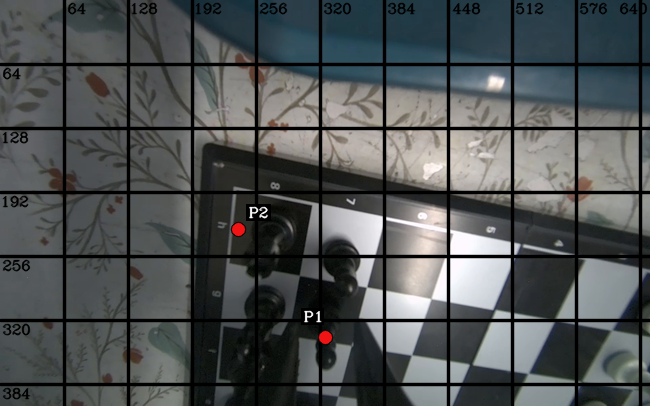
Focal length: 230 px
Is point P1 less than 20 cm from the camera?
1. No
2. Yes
2

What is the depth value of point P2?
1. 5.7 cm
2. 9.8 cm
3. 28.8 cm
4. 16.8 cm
2

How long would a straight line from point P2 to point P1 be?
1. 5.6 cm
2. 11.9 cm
1

